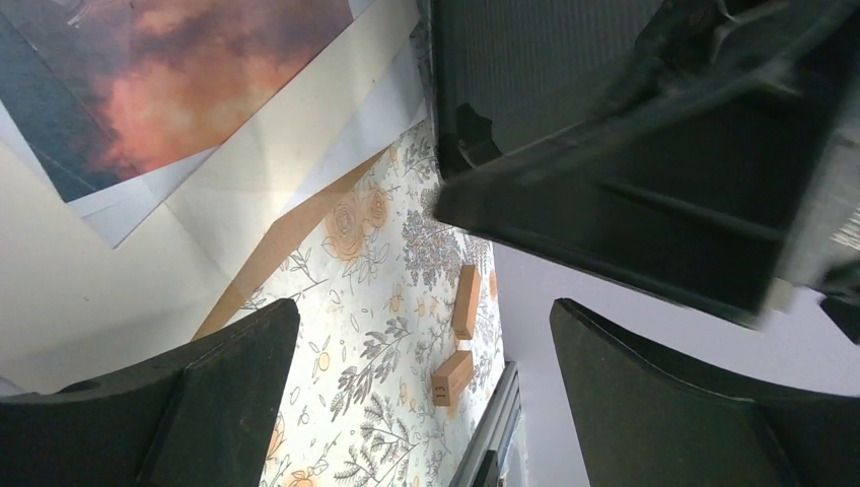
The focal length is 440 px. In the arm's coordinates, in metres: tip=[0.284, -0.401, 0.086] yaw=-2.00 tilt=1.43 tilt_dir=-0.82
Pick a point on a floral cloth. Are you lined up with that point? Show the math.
Floral cloth: pixel (368, 276)
Going straight down, the gripper lands at: (425, 302)
Error right in the picture ≈ 0.094 m (measured parallel to the ground, though from here the point appears left of the landing spot)
Error up in the picture ≈ 0.035 m
Picture right, in the arm's axes = (cos(yaw), sin(yaw)) = (cos(-2.00), sin(-2.00)) = (-0.416, -0.909)
Picture up, in the arm's axes = (-sin(yaw), cos(yaw)) = (0.909, -0.416)
Move = error right × picture right + error up × picture up = 0.094 × (-0.416, -0.909) + 0.035 × (0.909, -0.416) = (-0.007, -0.100) m
Goal = tip + move = (0.284, -0.401) + (-0.007, -0.100) = (0.277, -0.501) m
Distance to move = √((-0.007)² + (-0.100)²) = 0.100 m
Lined up (within 0.02 m)? 0.100 ≥ 0.02, so no
